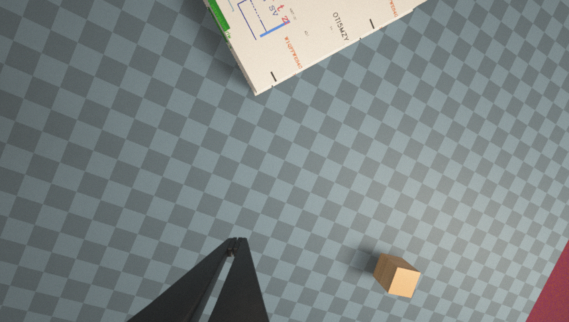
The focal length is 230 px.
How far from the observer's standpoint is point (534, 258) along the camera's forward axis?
13.28 inches

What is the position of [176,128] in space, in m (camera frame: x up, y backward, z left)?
(0.032, -0.227, 0.105)

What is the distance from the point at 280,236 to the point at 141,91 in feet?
0.665

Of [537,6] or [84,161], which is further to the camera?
[537,6]

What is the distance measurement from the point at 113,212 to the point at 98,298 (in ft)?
0.300

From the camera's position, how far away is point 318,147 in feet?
0.839

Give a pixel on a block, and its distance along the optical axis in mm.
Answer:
(396,275), 259 mm

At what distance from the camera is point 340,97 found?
253 mm

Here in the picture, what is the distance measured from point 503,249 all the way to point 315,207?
28.6 centimetres

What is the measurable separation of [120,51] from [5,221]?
7.36 inches

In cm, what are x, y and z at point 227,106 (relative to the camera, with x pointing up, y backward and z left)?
(5.5, -23.3, 5.7)

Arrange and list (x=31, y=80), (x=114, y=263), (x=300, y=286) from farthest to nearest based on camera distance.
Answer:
(x=300, y=286)
(x=114, y=263)
(x=31, y=80)

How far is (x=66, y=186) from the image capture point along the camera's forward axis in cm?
21.7

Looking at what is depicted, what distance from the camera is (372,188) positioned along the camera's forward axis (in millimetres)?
275

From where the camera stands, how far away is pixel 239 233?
0.253 metres

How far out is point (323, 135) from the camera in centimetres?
25.5

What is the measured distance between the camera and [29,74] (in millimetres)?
200

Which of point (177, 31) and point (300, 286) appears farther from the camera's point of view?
point (300, 286)
